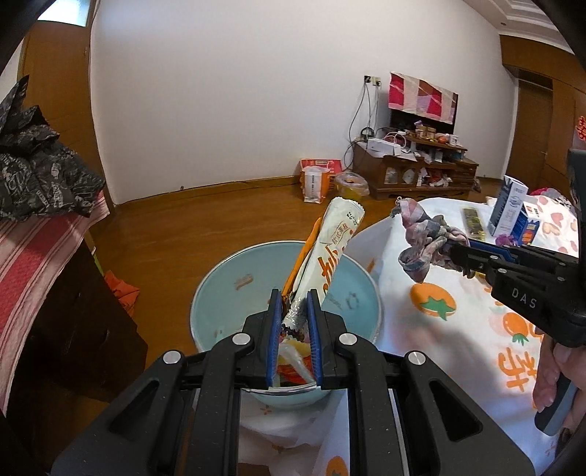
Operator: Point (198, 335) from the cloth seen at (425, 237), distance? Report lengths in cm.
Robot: Somewhere around 23.1 cm.
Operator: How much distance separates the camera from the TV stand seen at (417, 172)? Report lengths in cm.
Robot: About 172.7 cm from the camera.
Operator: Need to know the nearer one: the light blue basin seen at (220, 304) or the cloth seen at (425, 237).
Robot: The cloth, by the look of it.
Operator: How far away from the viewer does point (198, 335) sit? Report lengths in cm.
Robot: Somewhere near 20.7 cm.
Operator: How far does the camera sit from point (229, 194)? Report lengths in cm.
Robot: Somewhere near 189.1 cm.
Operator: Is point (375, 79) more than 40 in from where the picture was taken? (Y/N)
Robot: Y
